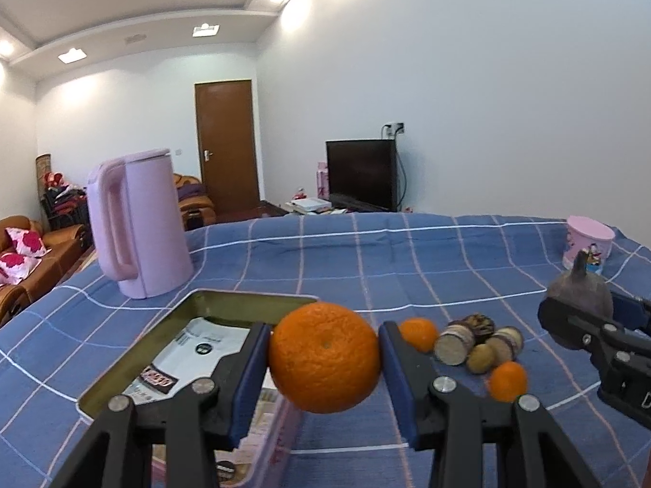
Q: Which is wider in real life, the pink kettle or the orange at pixel (322, 350)?
A: pink kettle
Q: Looking at the frame, which way is the pink kettle from the orange at pixel (322, 350), up or down?
A: up
Q: The pink kettle is fixed in place; which horizontal direction should the orange at pixel (322, 350) be shifted to reach it?
A: left
